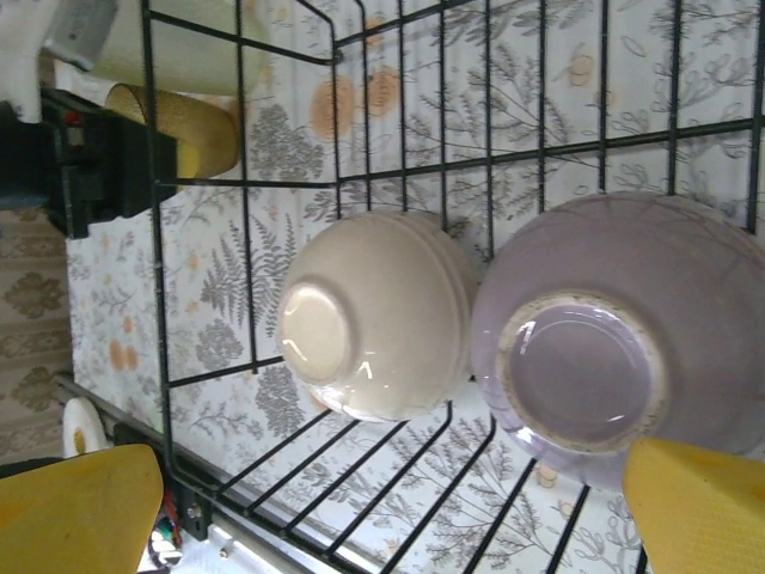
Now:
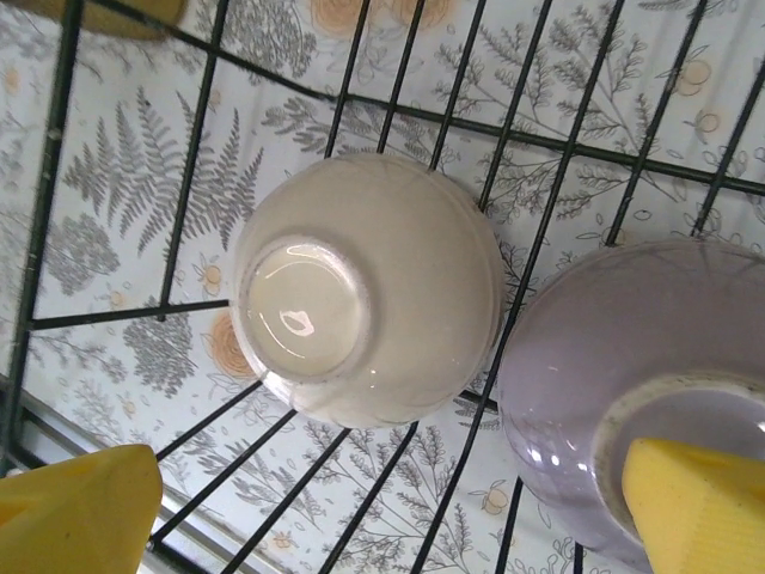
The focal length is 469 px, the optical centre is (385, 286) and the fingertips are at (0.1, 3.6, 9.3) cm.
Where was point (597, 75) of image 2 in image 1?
[510, 97]
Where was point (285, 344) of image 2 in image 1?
[308, 361]
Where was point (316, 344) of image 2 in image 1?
[325, 355]
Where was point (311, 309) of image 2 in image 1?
[317, 331]
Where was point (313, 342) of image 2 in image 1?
[323, 354]
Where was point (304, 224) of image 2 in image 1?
[302, 275]
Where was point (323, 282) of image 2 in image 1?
[319, 311]
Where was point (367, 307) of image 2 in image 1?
[344, 319]
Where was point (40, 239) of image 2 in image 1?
[160, 330]
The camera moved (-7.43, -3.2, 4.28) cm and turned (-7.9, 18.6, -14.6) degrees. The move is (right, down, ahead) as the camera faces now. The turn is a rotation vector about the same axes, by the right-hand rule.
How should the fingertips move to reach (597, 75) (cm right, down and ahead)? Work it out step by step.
Same point in image 1: (510, 97)
Lens distortion: small
Without the rotation = (510, 97) rotated by (7.9, -18.6, 14.6) degrees = (411, 49)
Disparity in x = 411 - 597 = -186 px
Pixels from centre = 411 - 385 = 26 px
Depth = (focal length · move right - pixels from centre · move ahead) / disparity = (469 · (-7.43) - 26 · 4.28) / (-186) = (-3484.67 - 111.28) / (-186) = -3595.95 / (-186) = 19.3 cm
Right of the camera = (x - centre x) · depth / focal length = (597 - 385) · 19.3 / 469 = 8.7 cm
Down from the camera = (y - centre y) · depth / focal length = (75 - 286) · 19.3 / 469 = -8.7 cm
Offset = (right, down, depth) - fingertips = (8.7, -8.7, 19.3) - (0.1, 3.6, 9.3) = (8.6, -12.3, 10.0) cm
Between the fingers? no
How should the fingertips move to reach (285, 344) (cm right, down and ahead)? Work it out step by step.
Same point in image 1: (308, 361)
Lens distortion: small
Without the rotation = (308, 361) rotated by (7.9, -18.6, 14.6) degrees = (129, 256)
Disparity in x = 129 - 285 = -156 px
Pixels from centre = 129 - 385 = -256 px
Depth = (focal length · move right - pixels from centre · move ahead) / disparity = (469 · (-7.43) - (-256) · 4.28) / (-156) = (-3484.67 - (-1095.68)) / (-156) = -2388.99 / (-156) = 15.3 cm
Right of the camera = (x - centre x) · depth / focal length = (285 - 385) · 15.3 / 469 = -3.3 cm
Down from the camera = (y - centre y) · depth / focal length = (344 - 286) · 15.3 / 469 = 1.9 cm
Offset = (right, down, depth) - fingertips = (-3.3, 1.9, 15.3) - (0.1, 3.6, 9.3) = (-3.4, -1.7, 6.0) cm
Between the fingers? no
